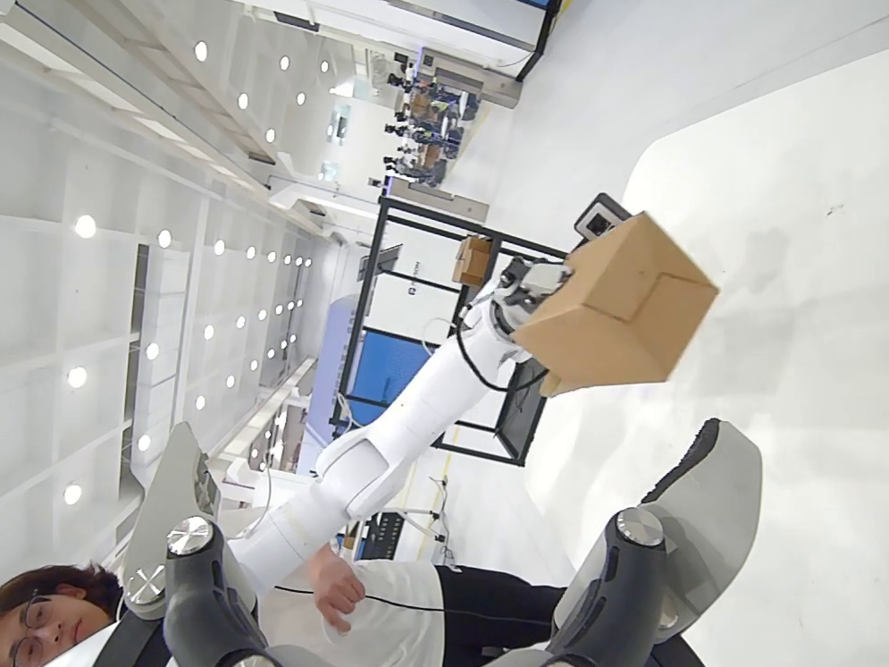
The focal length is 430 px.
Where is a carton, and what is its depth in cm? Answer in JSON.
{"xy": [621, 306], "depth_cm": 26.5}
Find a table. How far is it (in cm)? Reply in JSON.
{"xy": [861, 341], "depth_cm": 29.2}
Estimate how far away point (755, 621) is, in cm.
32.5
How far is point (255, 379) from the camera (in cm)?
601.0
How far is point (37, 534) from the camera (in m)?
3.581
